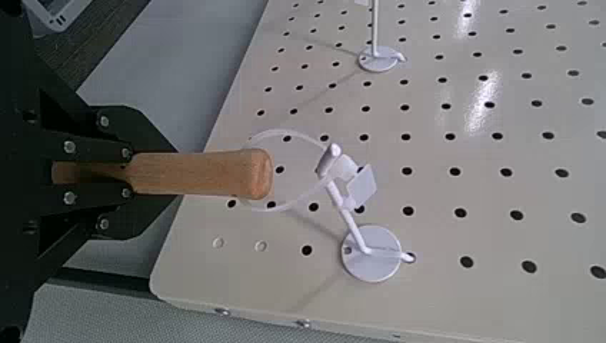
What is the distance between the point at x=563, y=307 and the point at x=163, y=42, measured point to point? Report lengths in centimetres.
It comes to 49.5 centimetres.
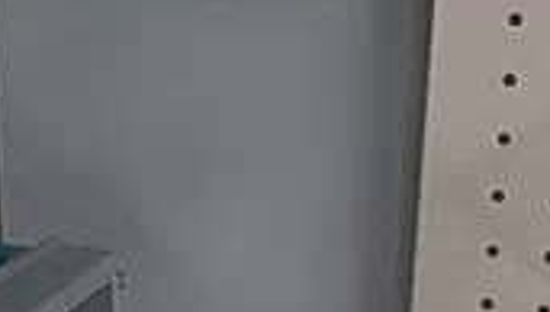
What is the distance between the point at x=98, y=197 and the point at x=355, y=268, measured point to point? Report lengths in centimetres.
It comes to 15.9 centimetres.
